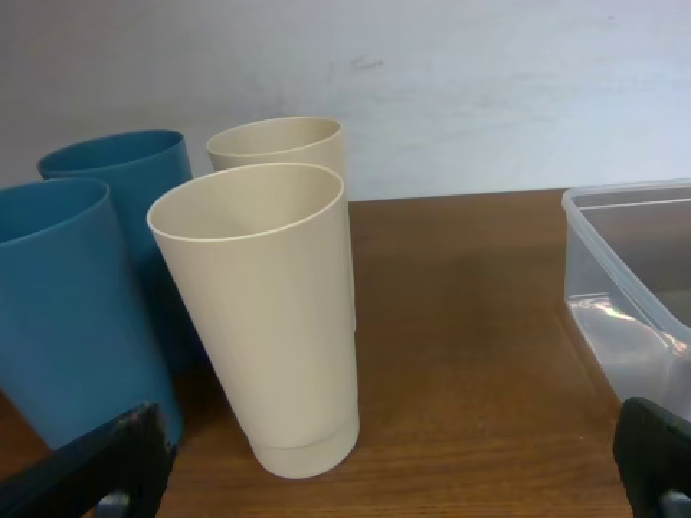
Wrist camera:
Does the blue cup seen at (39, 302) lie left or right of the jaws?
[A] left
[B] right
A
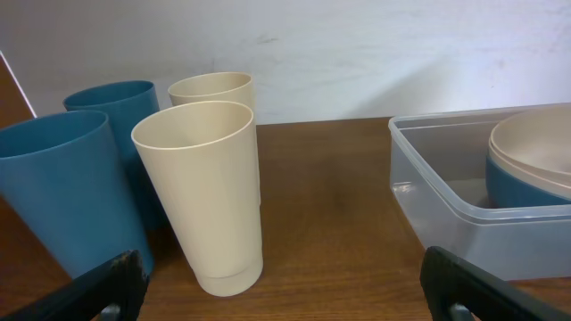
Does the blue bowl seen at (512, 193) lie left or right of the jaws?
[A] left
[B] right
B
